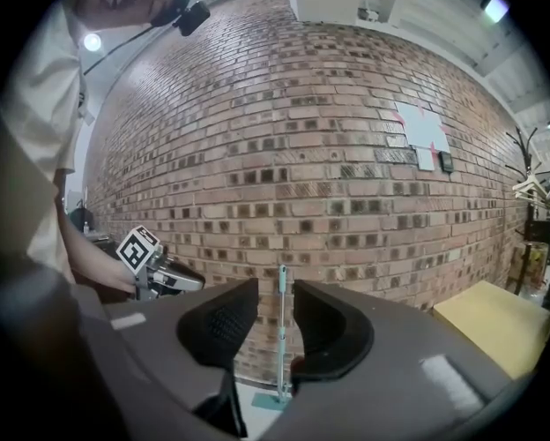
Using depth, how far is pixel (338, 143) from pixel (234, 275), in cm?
about 65.4 cm

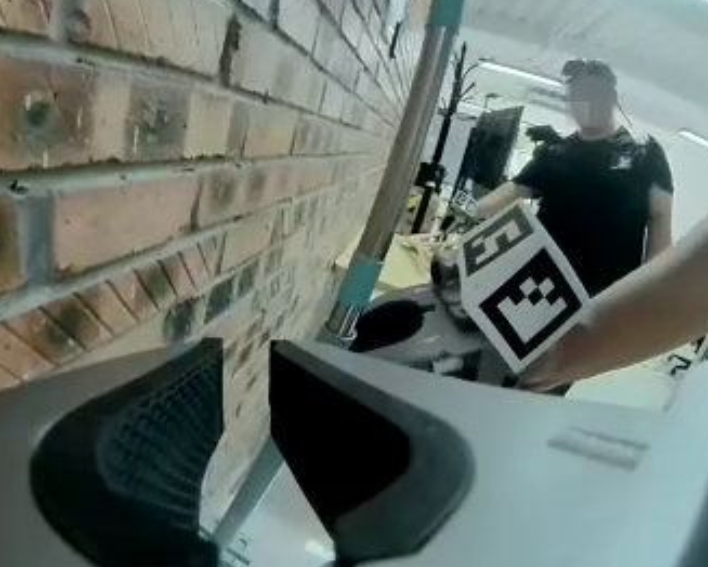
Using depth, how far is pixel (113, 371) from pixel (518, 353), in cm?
about 21.9 cm

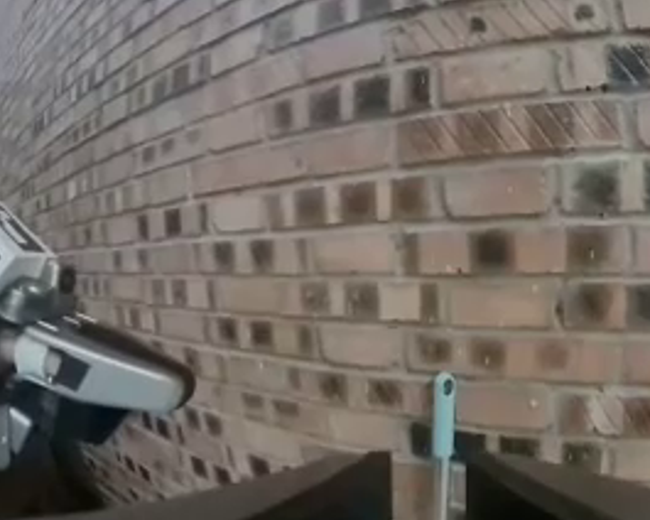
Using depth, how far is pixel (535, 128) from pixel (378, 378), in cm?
about 34.6 cm

